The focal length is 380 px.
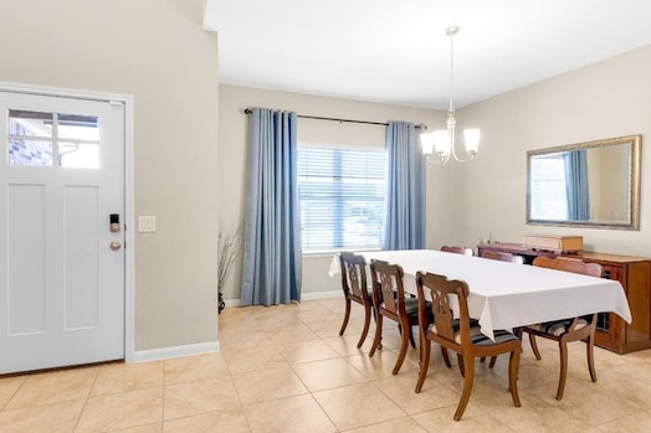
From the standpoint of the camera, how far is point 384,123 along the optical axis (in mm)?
5270

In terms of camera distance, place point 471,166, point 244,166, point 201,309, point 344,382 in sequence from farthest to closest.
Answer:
point 471,166 > point 244,166 > point 201,309 > point 344,382

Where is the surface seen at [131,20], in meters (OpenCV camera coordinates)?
(-1.50, -1.52, 2.86)

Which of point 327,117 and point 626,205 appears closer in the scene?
point 626,205

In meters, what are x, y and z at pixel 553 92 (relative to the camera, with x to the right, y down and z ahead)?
(2.49, -1.36, 4.20)

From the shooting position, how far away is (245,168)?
4.57m

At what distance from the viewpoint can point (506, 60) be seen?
3.72m

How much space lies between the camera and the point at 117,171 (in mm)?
2848

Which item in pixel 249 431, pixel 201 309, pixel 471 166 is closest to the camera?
pixel 249 431

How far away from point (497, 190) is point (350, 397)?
11.8 ft

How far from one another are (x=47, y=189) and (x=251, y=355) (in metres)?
1.99

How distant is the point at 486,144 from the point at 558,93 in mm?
1083

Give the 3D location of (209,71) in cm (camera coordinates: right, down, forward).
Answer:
(-97, -120, 309)

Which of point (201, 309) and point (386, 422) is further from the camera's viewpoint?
point (201, 309)

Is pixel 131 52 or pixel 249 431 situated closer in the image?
pixel 249 431

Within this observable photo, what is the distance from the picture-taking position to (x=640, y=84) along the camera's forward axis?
3.47 meters

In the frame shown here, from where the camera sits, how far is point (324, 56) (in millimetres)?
3675

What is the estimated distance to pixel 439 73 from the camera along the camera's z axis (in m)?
4.12

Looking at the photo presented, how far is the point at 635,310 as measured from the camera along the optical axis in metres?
3.26

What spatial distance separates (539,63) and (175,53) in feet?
11.4

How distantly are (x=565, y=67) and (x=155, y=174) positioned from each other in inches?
162

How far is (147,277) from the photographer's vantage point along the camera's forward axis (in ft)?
9.71

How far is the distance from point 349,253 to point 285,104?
2.36 meters
